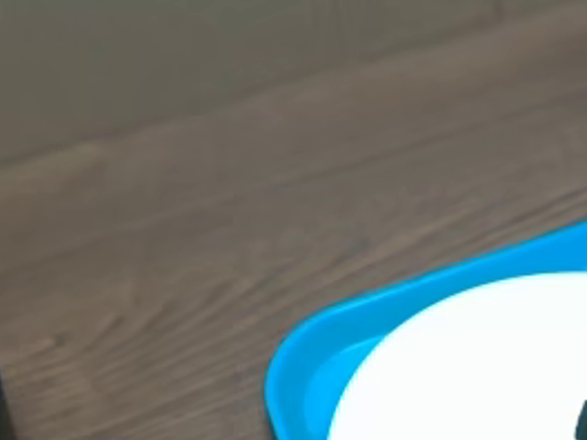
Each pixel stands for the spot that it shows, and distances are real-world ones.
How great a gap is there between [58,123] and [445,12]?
35.3 centimetres

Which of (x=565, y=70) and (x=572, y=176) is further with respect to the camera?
(x=565, y=70)

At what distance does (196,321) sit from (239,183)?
0.450 ft

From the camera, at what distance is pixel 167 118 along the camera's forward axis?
0.62 m

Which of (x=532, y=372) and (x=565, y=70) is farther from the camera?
(x=565, y=70)

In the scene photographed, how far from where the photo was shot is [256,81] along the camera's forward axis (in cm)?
62.9

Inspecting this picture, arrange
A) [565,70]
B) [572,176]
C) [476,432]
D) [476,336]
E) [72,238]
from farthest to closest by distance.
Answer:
[565,70]
[72,238]
[572,176]
[476,336]
[476,432]

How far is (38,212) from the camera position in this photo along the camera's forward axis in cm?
52.5

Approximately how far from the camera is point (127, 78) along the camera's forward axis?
0.60 metres

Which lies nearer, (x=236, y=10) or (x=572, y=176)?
(x=572, y=176)

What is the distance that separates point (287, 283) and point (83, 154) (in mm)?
275

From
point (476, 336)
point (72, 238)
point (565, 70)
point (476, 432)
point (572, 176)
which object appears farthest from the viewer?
point (565, 70)

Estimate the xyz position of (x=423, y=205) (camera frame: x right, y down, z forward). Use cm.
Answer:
(7.6, -0.9, 43.8)

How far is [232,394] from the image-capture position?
341 millimetres

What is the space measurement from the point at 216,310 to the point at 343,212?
0.10 m

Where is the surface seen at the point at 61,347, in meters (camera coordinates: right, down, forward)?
(-0.128, 0.070, 0.393)

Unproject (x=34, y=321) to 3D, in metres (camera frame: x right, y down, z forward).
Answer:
(-0.152, 0.059, 0.417)

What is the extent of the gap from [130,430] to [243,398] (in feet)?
0.18

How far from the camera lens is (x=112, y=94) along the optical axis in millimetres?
606

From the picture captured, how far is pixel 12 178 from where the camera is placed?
22.89 inches

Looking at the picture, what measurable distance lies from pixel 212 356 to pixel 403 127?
23.8cm

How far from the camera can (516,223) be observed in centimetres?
40.6

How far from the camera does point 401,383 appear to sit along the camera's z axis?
303mm
